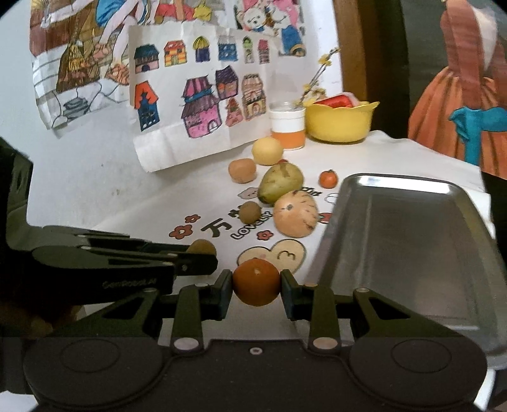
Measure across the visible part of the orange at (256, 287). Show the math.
Actual size: about 2.9 cm
Endpoints: (256, 258), (256, 306)
Size in pixels = 306 - 258 = 48 px
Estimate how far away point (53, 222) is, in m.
0.27
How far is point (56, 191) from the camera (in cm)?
26.4
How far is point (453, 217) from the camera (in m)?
0.24
